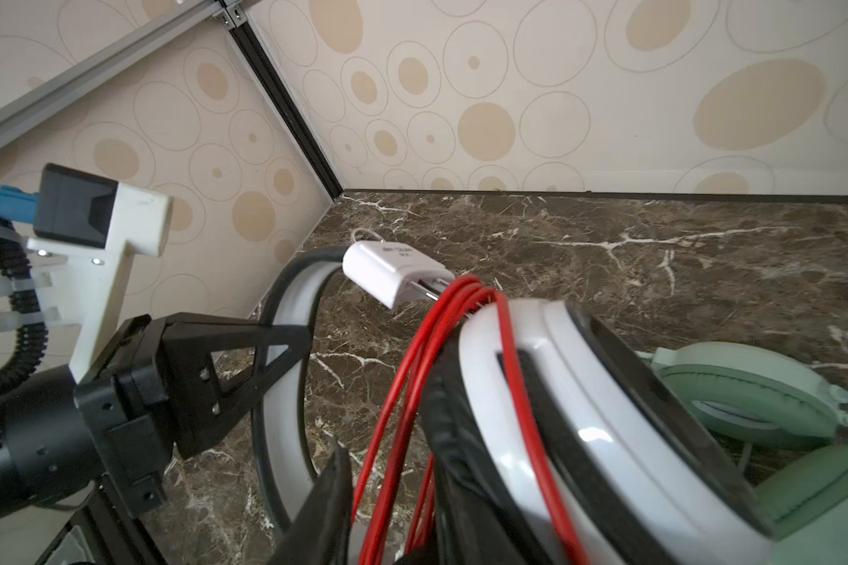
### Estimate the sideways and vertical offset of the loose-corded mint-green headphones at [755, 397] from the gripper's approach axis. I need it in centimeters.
right 26.8 centimeters / down 9.1 centimeters

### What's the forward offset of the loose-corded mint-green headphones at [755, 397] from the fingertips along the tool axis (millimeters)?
107 millimeters

